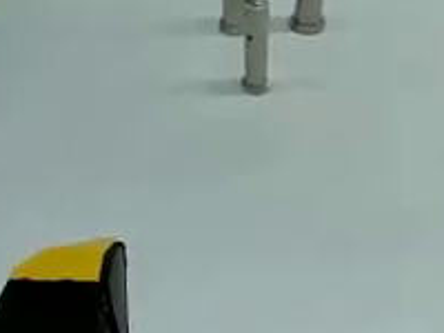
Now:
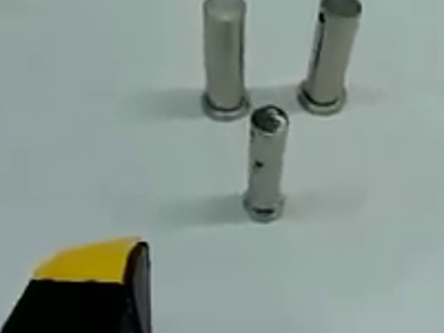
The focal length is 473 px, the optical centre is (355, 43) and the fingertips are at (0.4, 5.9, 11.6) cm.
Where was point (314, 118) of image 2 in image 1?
[300, 37]
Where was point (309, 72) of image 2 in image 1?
[296, 3]
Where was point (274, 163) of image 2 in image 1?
[260, 39]
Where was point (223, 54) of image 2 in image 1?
out of view
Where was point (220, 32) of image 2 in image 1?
out of view
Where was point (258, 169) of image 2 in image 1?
[250, 45]
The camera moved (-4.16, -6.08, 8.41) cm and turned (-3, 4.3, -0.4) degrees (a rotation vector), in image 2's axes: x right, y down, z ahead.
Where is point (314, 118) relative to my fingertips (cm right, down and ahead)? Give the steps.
Same point in image 1: (300, 37)
Lens distortion: small
With the camera's turn undone = (300, 37) rotated by (3, -4.3, 0.4) degrees = (264, 11)
Shift in y = 11 − 118 = -107 px
Pixels from centre = 11 − 43 = -32 px
Depth = (focal length × move down − pixels from centre × move ahead) / shift = (473 × (-6.08) − (-32) × 8.41) / (-107) = (-2875.84 − (-269.12)) / (-107) = -2606.72 / (-107) = 24.4 cm
Right of the camera = (x − centre x) × depth / focal length = (314 − 355) × 24.4 / 473 = -2.1 cm
Down from the camera = (y − centre y) × depth / focal length = (118 − 43) × 24.4 / 473 = 3.9 cm
From the fingertips = (right, down, depth) − fingertips = (-2.1, 3.9, 24.4) − (0.4, 5.9, 11.6) = (-2.5, -2.0, 12.8) cm
Is that point where the fingertips would close? no
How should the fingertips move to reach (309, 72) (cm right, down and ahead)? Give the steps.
Same point in image 1: (296, 3)
Lens distortion: small
With the camera's turn undone = (296, 3) rotated by (3, -4.3, 0.4) degrees = (259, -23)
Shift in y = -23 − 72 = -95 px
Pixels from centre = -23 − 43 = -66 px
Depth = (focal length × move down − pixels from centre × move ahead) / shift = (473 × (-6.08) − (-66) × 8.41) / (-95) = (-2875.84 − (-555.06)) / (-95) = -2320.78 / (-95) = 24.4 cm
Right of the camera = (x − centre x) × depth / focal length = (309 − 355) × 24.4 / 473 = -2.4 cm
Down from the camera = (y − centre y) × depth / focal length = (72 − 43) × 24.4 / 473 = 1.5 cm
From the fingertips = (right, down, depth) − fingertips = (-2.4, 1.5, 24.4) − (0.4, 5.9, 11.6) = (-2.8, -4.4, 12.8) cm
Is that point where the fingertips would close? no
